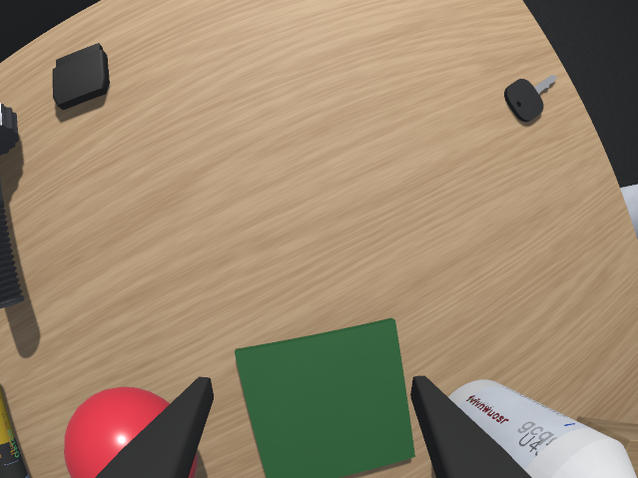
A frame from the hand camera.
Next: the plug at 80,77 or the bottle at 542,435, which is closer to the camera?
The bottle is nearer.
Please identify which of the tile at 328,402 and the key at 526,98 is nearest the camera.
The tile, by the look of it.
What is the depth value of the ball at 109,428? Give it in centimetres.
It's about 13.3 centimeters away.
